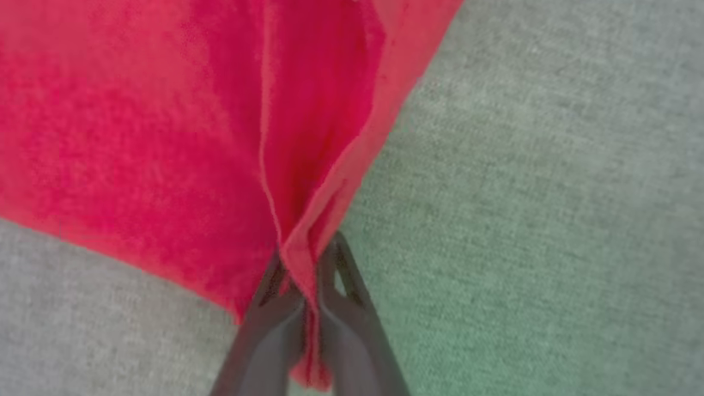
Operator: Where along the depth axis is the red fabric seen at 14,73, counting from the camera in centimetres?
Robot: 9 cm.
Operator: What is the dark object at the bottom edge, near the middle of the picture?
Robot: It looks like the pair of fingers of a gripper.
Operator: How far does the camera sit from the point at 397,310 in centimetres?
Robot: 10 cm.
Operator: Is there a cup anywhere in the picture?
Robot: No, there isn't.
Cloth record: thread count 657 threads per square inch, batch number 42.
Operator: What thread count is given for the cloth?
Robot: The thread count given is 657 threads per square inch.
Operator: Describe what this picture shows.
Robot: A dark two-fingered gripper at the bottom is pinching a piece of bright red cloth over a plain grey-green surface.
